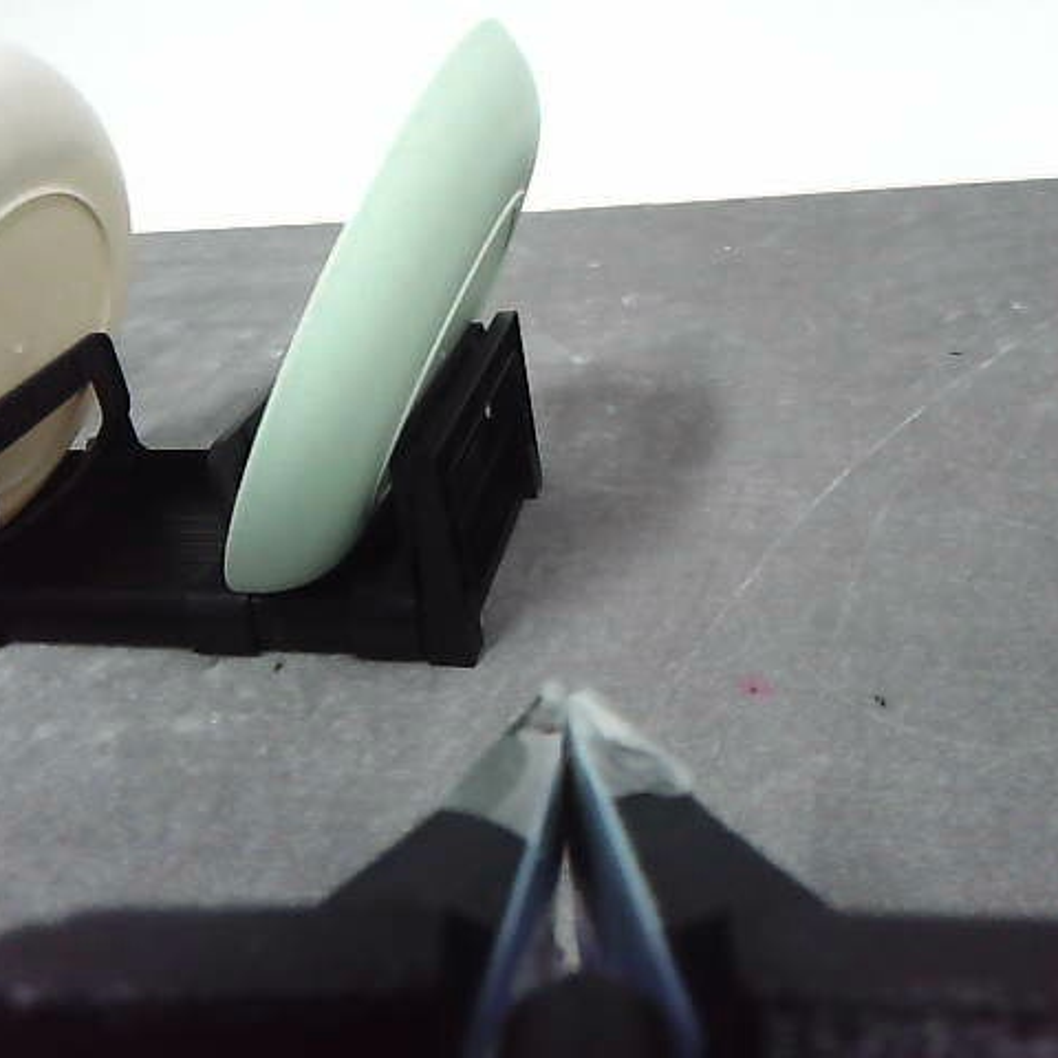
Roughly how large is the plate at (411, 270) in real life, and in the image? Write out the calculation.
Actual size ≈ 17.7 cm
Opposite edges: (242, 588), (522, 61)
Size in the image = sqrt((522 - 242)^2 + (588 - 61)^2) = 597 px
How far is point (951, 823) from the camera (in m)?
0.26
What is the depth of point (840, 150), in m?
0.69
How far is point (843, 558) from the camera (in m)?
0.36
